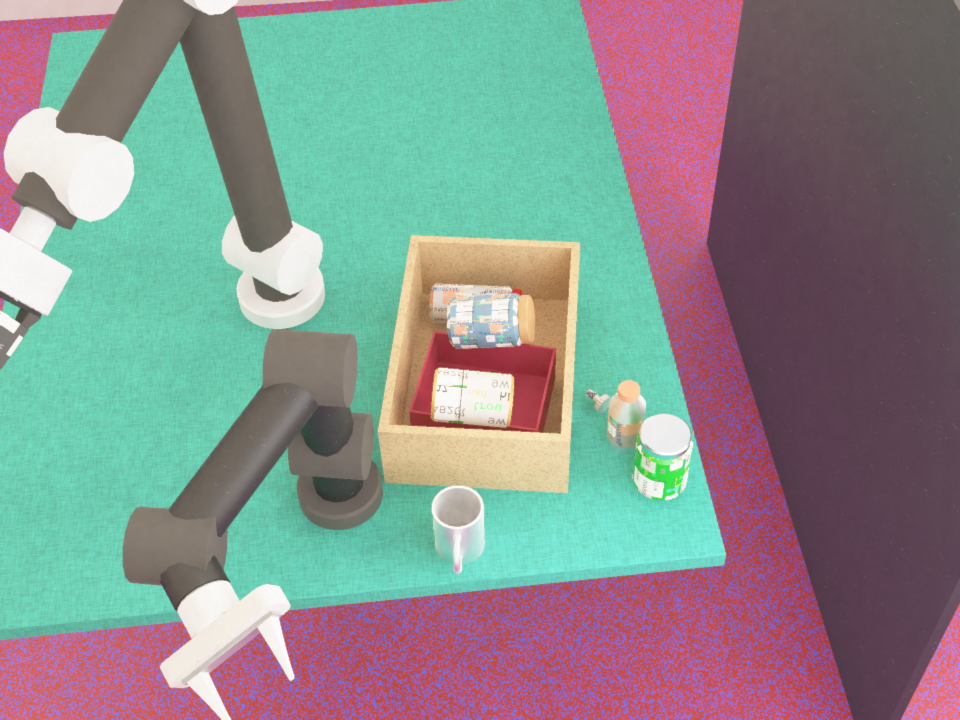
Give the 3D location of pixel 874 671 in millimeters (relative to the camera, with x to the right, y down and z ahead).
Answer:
(688, 543, 2275)

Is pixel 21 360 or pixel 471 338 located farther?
pixel 21 360

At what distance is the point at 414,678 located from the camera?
98.24 inches

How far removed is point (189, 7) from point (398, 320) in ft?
1.777

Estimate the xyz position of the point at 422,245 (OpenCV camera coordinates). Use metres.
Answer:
(-0.088, -0.176, 2.008)

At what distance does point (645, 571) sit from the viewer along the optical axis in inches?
70.10

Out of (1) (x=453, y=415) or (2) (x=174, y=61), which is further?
(2) (x=174, y=61)

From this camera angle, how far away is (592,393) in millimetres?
1930

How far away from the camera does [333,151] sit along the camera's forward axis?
7.630 feet

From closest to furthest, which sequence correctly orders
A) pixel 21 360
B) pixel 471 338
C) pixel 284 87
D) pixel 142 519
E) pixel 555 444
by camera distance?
pixel 142 519 < pixel 555 444 < pixel 471 338 < pixel 21 360 < pixel 284 87

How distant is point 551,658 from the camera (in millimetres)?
2516

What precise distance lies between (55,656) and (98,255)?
2.827 ft

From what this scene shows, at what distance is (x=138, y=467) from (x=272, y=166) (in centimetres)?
47.5

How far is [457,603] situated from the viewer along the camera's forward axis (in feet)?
8.525

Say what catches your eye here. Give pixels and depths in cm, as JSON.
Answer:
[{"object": "jar", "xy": [662, 457], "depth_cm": 174.9}, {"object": "bolt", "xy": [599, 400], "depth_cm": 191.1}]

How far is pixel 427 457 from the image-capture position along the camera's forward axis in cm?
180.2

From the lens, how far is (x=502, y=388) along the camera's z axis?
178.3cm

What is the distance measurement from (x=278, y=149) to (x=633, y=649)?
3.804 feet
